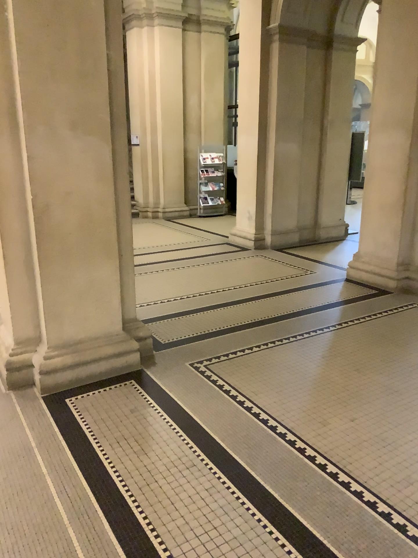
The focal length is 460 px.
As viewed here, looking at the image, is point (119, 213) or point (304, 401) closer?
point (304, 401)

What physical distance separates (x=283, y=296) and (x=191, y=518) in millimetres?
3186

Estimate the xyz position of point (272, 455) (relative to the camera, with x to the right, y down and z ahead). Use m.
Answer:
(0.34, 0.97, 2.47)

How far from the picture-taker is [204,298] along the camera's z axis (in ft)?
16.1

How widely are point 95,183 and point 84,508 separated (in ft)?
6.41

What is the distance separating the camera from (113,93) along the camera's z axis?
10.4 ft

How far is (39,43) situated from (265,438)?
2609 mm

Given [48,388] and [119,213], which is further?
[119,213]

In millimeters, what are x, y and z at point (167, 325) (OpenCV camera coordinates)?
(-373, 477, 4273)

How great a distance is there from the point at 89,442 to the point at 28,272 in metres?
1.20

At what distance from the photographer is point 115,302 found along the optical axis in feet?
11.1

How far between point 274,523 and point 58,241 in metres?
2.06

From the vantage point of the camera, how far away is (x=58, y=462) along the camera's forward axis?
2.41 metres

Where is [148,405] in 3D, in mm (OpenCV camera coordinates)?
(-382, 841, 2949)

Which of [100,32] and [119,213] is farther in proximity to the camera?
[119,213]

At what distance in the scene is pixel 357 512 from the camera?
2.08 meters

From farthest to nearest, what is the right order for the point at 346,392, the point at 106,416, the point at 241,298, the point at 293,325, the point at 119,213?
the point at 241,298 > the point at 293,325 > the point at 119,213 > the point at 346,392 > the point at 106,416

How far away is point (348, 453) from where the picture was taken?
248cm

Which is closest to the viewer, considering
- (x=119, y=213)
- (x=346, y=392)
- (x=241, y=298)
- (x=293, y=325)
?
(x=346, y=392)

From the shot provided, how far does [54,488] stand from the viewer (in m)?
2.23

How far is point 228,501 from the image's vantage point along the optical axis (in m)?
2.14

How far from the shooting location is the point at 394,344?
3855 mm

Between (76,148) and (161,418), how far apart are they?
1768 mm
